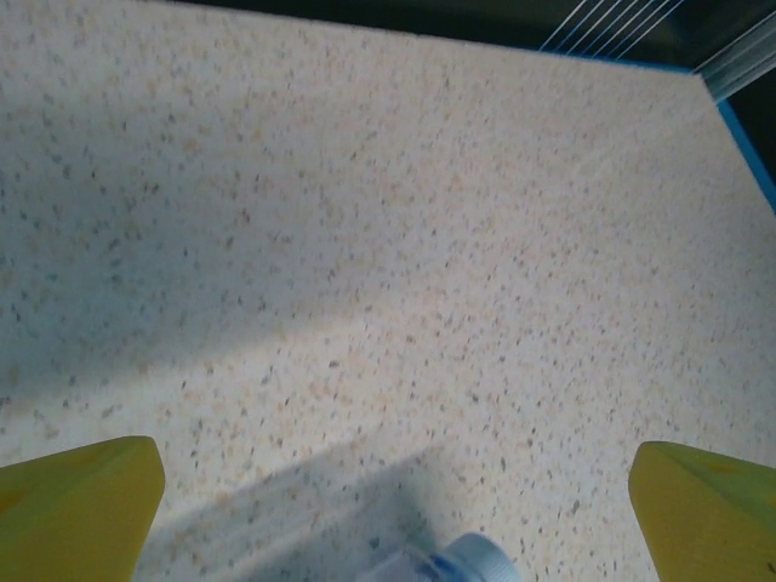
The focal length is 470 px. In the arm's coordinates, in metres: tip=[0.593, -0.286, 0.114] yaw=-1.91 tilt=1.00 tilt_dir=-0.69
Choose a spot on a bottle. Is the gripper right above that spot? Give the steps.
Bottle: pixel (473, 558)
Going straight down, the gripper lands at: (270, 482)
Error right in the picture ≈ 0.061 m
Error up in the picture ≈ -0.023 m
Picture right, in the arm's axes = (cos(yaw), sin(yaw)) = (cos(-1.91), sin(-1.91)) = (-0.333, -0.943)
Picture up, in the arm's axes = (-sin(yaw), cos(yaw)) = (0.943, -0.333)
Move = error right × picture right + error up × picture up = 0.061 × (-0.333, -0.943) + (-0.023) × (0.943, -0.333) = (-0.042, -0.050) m
New position = tip + move = (0.593, -0.286) + (-0.042, -0.050) = (0.551, -0.336) m
Distance to move = √((-0.042)² + (-0.050)²) = 0.065 m
Lined up (within 0.02 m)? 0.065 ≥ 0.02, so no
